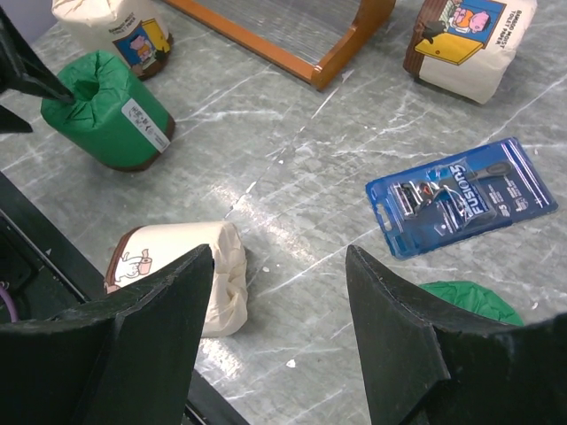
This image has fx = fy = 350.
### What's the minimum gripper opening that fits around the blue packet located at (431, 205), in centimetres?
10.0

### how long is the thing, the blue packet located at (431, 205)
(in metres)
0.196

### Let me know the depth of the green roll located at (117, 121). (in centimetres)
39.3

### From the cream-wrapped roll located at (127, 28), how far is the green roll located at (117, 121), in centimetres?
16.0

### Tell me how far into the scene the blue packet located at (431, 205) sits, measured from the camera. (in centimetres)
40.3

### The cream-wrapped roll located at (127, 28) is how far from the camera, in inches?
18.2

